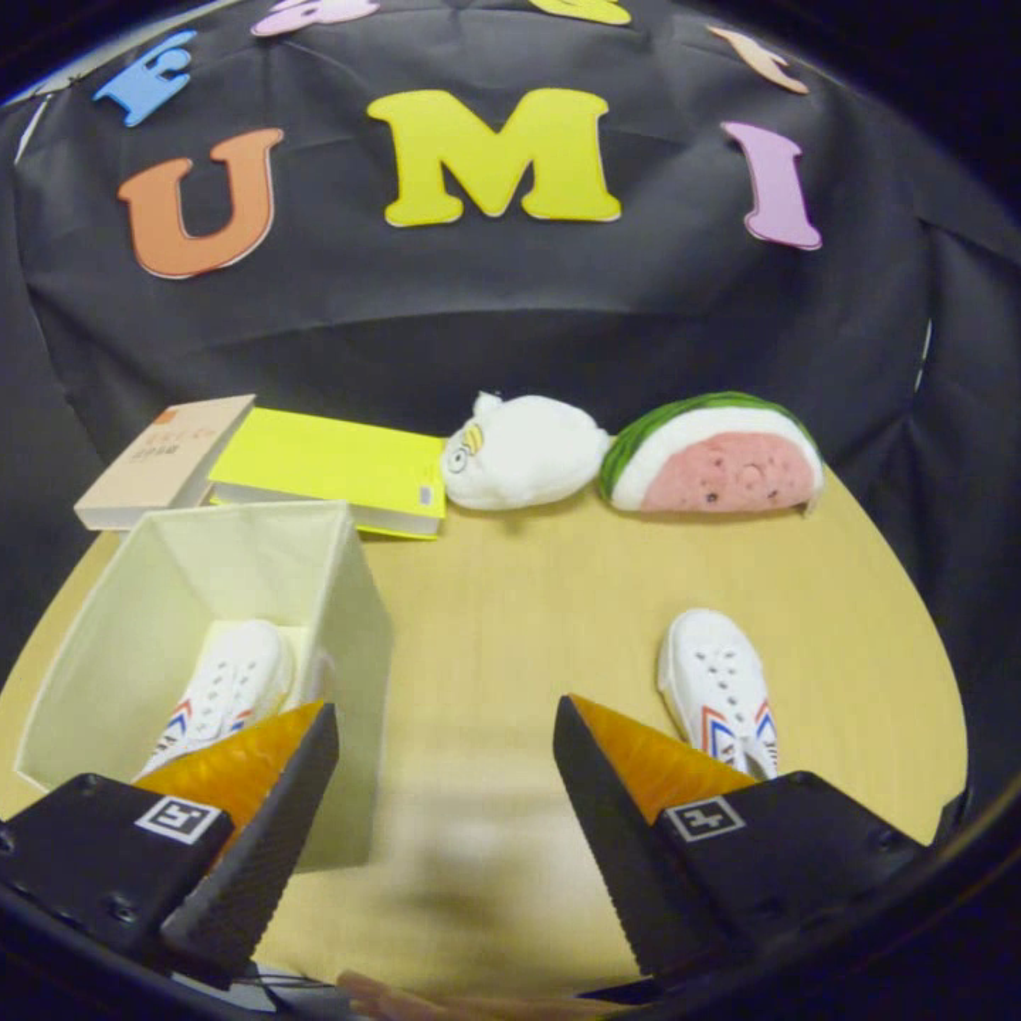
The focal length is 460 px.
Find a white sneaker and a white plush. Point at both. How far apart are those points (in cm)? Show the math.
White sneaker: pixel (711, 671), depth: about 30.2 cm
White plush: pixel (522, 455), depth: about 47.4 cm
Offset in the image plane: about 25.3 cm
Depth offset = 47.4 - 30.2 = 17.2 cm
Total distance = sqrt(offset in the image plane^2 + depth offset^2) = sqrt(25.3^2 + 17.2^2) = 30.6 cm
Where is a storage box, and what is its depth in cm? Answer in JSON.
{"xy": [213, 565], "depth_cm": 35.4}
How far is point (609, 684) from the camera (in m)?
0.345
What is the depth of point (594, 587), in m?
0.432
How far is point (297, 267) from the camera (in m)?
0.533
